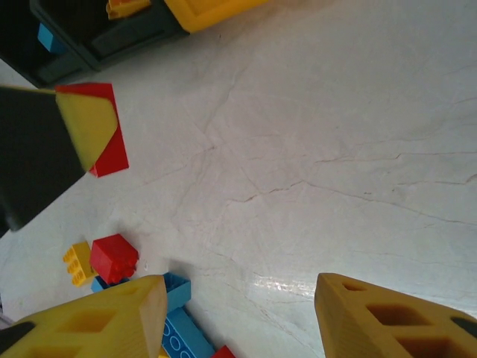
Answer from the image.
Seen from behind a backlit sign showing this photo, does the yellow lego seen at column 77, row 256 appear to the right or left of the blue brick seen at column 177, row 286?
right
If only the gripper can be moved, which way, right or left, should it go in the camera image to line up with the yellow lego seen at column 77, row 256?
left
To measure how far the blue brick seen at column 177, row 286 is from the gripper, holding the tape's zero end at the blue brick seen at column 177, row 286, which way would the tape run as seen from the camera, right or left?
right
